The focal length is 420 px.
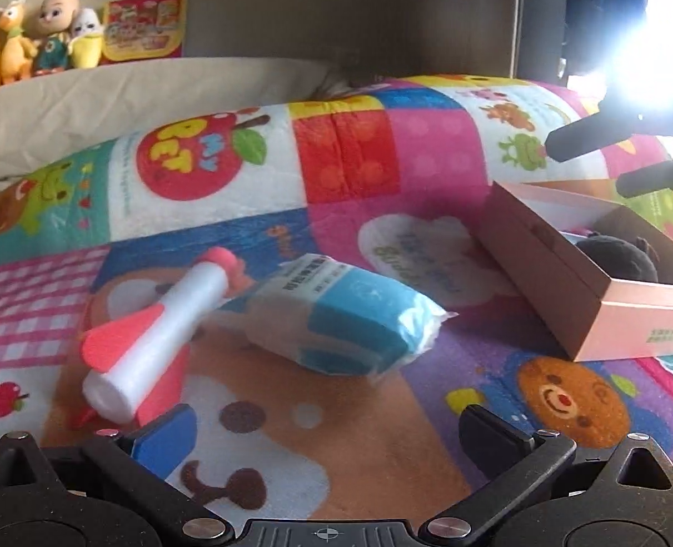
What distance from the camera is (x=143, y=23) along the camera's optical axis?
3.129 feet

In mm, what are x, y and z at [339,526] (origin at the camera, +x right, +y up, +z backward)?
(1, -42, -60)

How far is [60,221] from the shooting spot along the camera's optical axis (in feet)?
1.195

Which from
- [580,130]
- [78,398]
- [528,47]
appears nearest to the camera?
[78,398]

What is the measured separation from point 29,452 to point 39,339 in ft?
0.665

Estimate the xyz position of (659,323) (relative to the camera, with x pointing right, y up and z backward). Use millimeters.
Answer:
(250, -32, -250)

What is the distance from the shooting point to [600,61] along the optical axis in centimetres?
127.6

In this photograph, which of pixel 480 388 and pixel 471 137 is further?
pixel 471 137

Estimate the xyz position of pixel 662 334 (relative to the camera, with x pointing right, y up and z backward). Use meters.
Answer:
(0.263, -0.042, -0.257)

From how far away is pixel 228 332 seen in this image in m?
0.255

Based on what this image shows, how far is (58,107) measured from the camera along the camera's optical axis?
2.751 ft

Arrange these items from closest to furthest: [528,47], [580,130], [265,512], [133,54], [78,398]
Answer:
[265,512] < [78,398] < [580,130] < [528,47] < [133,54]

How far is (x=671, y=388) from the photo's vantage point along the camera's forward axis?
235 mm

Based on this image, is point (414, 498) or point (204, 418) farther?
point (204, 418)

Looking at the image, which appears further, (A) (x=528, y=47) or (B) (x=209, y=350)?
(A) (x=528, y=47)

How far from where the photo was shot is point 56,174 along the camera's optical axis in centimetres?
38.7

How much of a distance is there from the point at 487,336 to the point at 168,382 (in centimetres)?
21.1

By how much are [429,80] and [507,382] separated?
0.483m

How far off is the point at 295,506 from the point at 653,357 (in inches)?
12.07

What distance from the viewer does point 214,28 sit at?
1007 millimetres

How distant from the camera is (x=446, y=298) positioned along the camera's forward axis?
0.321 meters

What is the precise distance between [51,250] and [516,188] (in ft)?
1.572

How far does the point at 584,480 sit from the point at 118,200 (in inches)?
16.94
